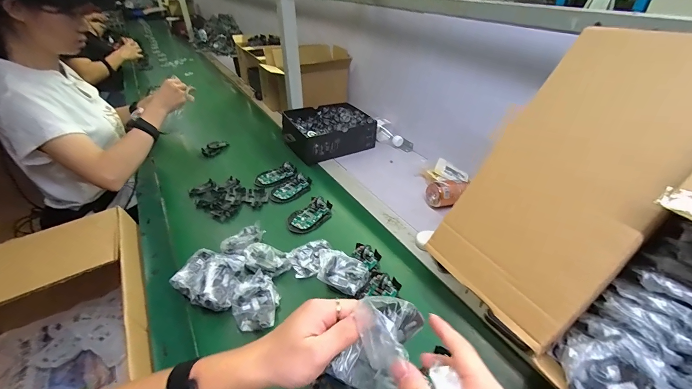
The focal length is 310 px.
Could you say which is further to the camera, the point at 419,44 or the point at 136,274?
the point at 419,44

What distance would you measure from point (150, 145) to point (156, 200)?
0.458ft

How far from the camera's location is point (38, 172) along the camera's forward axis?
814 millimetres

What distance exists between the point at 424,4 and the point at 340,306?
885mm

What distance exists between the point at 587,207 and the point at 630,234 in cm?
4.1

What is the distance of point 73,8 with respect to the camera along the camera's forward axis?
662 millimetres

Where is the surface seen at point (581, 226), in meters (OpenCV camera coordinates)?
(0.245, 0.033, 0.321)

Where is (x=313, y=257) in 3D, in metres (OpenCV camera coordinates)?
(-0.061, 0.119, 0.581)

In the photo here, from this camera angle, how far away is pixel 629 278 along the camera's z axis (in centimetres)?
32.4

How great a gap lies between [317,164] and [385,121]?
261mm

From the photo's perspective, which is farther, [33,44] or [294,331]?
[33,44]

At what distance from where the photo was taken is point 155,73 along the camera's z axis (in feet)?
5.374

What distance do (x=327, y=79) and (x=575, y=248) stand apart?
90.9 cm

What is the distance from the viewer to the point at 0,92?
605mm

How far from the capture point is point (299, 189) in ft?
2.518

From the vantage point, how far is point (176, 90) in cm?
79.0

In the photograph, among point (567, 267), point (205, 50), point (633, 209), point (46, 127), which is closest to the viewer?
point (633, 209)

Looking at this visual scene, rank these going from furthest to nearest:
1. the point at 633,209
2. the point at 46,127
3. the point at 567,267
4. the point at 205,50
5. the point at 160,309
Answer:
the point at 205,50 > the point at 46,127 > the point at 160,309 > the point at 567,267 > the point at 633,209

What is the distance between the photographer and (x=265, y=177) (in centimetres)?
80.2

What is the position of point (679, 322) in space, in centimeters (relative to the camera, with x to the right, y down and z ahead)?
(30.5, 11.7, 28.3)

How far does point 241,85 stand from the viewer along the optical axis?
1.394 m

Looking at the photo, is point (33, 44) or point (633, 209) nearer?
point (633, 209)

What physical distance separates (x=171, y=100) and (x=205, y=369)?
71.8cm
